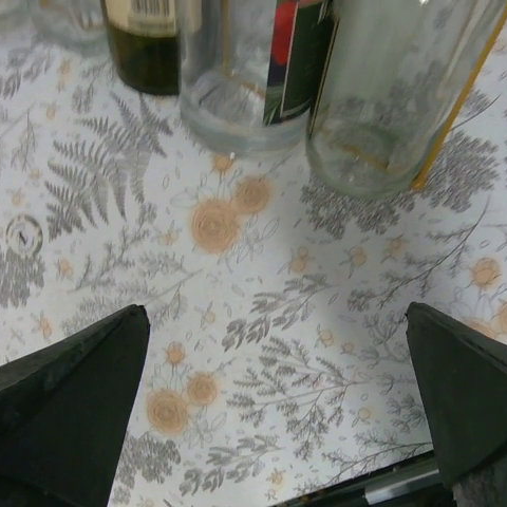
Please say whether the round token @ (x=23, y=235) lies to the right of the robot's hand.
No.
